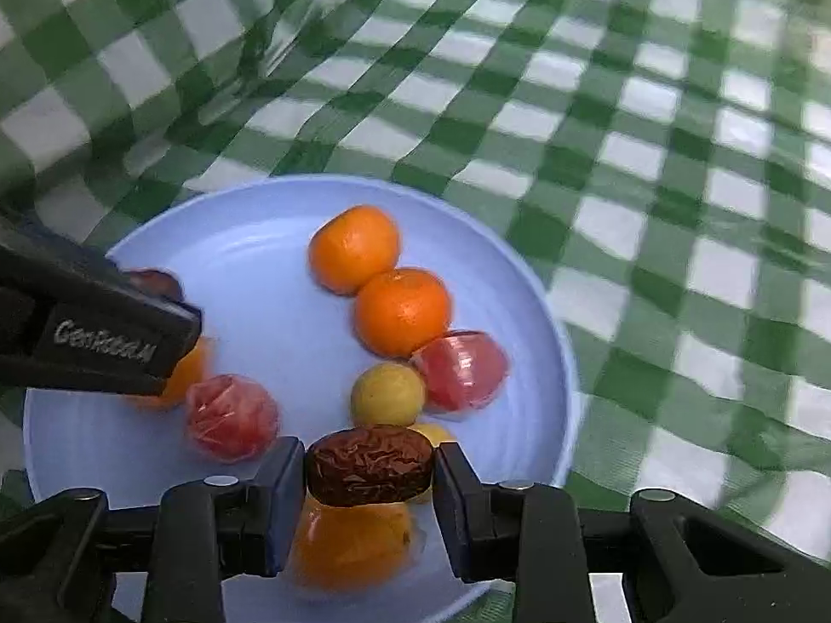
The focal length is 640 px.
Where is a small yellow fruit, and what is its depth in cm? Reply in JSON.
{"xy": [386, 395], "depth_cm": 21.3}
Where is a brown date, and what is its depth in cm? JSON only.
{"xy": [358, 464], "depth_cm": 13.9}
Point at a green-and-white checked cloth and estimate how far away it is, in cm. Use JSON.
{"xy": [708, 14], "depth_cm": 36.5}
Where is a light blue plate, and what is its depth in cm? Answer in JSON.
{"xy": [236, 245], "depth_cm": 27.4}
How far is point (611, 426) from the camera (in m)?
0.224
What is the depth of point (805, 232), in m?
0.279
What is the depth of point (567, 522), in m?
0.084
